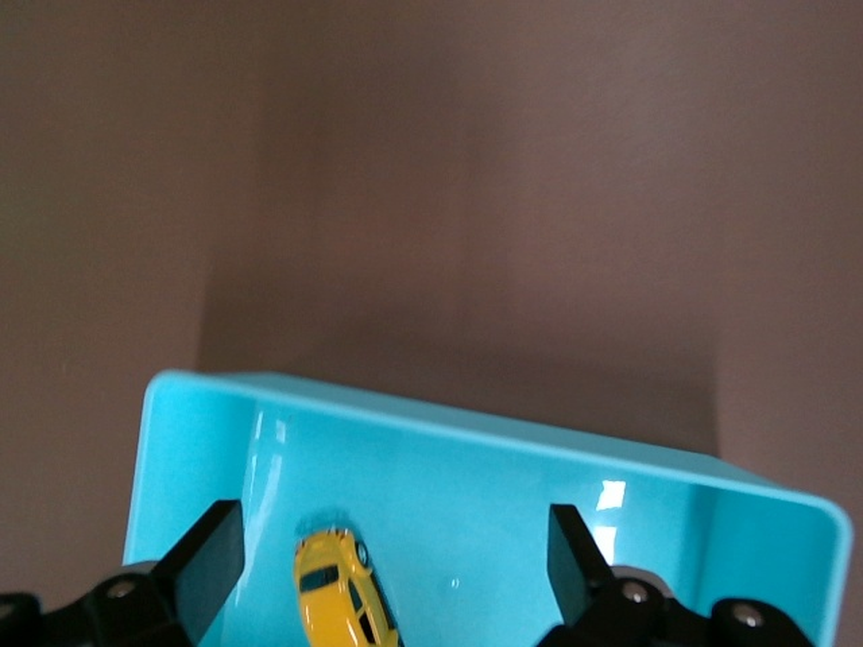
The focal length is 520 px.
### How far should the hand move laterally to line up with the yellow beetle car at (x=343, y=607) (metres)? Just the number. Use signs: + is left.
+0.042

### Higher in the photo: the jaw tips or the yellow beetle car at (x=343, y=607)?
the jaw tips

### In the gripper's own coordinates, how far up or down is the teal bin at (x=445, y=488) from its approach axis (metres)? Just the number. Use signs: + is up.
-0.063

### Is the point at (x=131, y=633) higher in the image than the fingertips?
no

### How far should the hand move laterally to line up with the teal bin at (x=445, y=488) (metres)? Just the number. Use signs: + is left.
-0.019

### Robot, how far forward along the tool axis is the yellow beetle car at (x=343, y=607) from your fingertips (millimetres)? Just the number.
132

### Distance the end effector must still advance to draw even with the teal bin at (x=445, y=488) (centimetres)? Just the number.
16.1

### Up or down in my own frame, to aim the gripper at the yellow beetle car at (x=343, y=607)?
down

